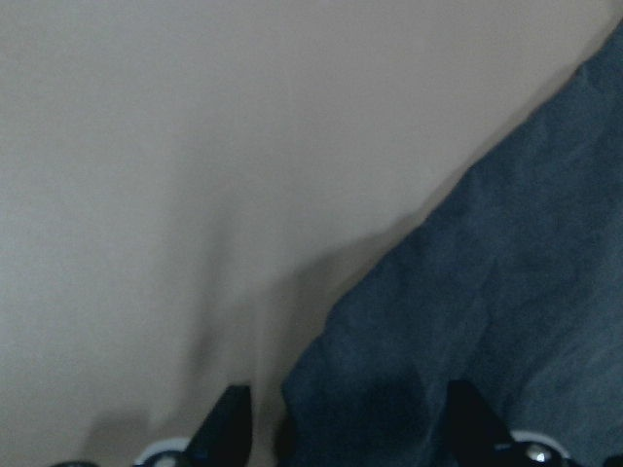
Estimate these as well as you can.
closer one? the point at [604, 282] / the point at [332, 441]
the point at [332, 441]
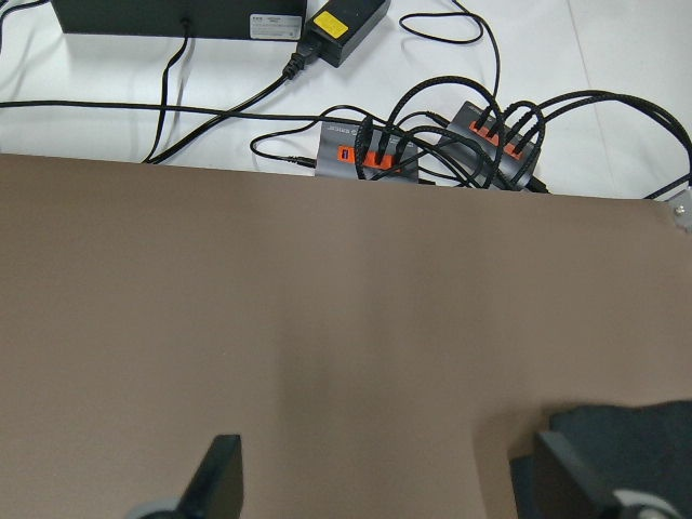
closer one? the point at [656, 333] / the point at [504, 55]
the point at [656, 333]
